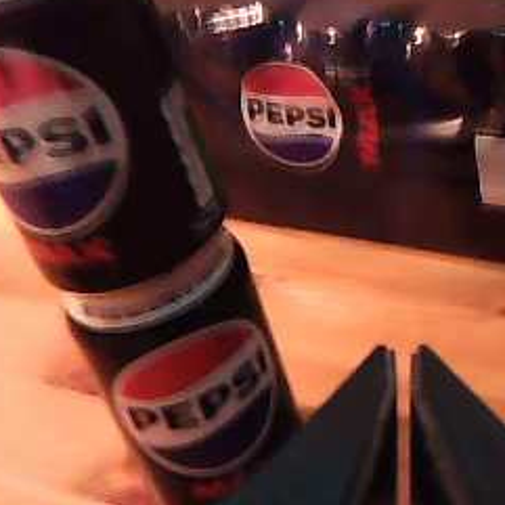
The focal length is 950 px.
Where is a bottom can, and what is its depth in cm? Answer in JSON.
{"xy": [189, 369], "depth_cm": 32.0}
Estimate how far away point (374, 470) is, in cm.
10.6
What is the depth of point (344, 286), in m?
0.47
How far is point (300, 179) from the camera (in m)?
0.49
